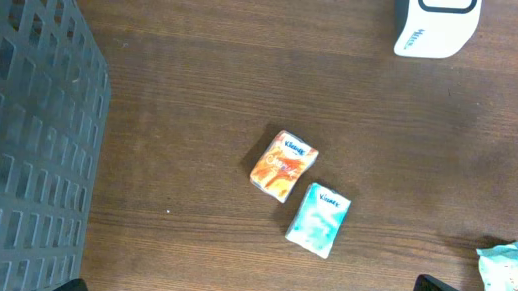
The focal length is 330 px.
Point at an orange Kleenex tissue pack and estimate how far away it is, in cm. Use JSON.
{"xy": [287, 159], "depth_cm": 39.8}
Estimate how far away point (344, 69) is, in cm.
45.3
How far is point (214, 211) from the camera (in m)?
0.408
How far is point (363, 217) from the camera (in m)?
0.412
